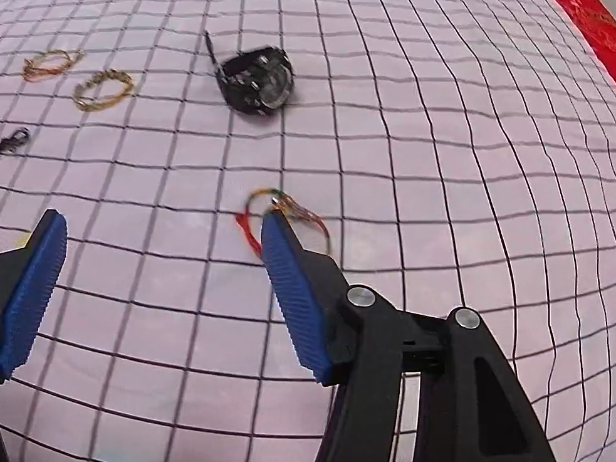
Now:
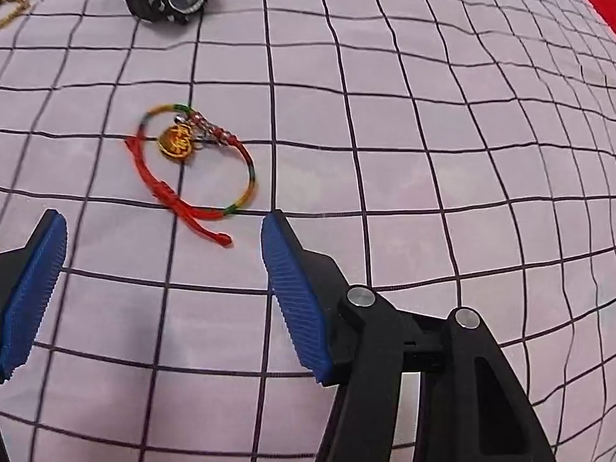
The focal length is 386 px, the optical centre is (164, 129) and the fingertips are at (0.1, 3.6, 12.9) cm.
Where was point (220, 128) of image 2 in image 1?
[305, 209]
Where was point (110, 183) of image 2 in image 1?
[226, 249]
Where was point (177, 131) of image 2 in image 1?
[276, 210]
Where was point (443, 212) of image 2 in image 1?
[459, 268]
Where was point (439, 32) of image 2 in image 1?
[467, 120]
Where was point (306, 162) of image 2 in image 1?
[364, 232]
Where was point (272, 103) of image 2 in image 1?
[341, 188]
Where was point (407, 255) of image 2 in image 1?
[431, 299]
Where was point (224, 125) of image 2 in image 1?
[308, 206]
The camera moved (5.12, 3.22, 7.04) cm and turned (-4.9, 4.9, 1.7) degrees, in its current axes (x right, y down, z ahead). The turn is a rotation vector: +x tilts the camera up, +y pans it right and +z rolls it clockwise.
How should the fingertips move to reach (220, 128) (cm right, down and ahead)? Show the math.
Match in image 1: (305, 209)
Lens distortion: too large to triangulate
Depth by eye ≈ 20.1 cm
Right of the camera = (x - centre x) · depth / focal length = (220 - 164) · 20.1 / 386 = 2.9 cm
Down from the camera = (y - centre y) · depth / focal length = (128 - 129) · 20.1 / 386 = -0.1 cm
From the fingertips = (right, down, depth) - fingertips = (2.9, -0.1, 20.1) - (0.1, 3.6, 12.9) = (2.8, -3.7, 7.2) cm
Is that point where the fingertips would close? no
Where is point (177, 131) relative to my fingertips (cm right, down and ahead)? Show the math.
Match in image 1: (276, 210)
Lens distortion: too large to triangulate
Depth by eye ≈ 20.3 cm
Right of the camera = (x - centre x) · depth / focal length = (177 - 164) · 20.3 / 386 = 0.7 cm
Down from the camera = (y - centre y) · depth / focal length = (131 - 129) · 20.3 / 386 = 0.1 cm
From the fingertips = (right, down, depth) - fingertips = (0.7, 0.1, 20.3) - (0.1, 3.6, 12.9) = (0.6, -3.5, 7.4) cm
Is that point where the fingertips would close? no
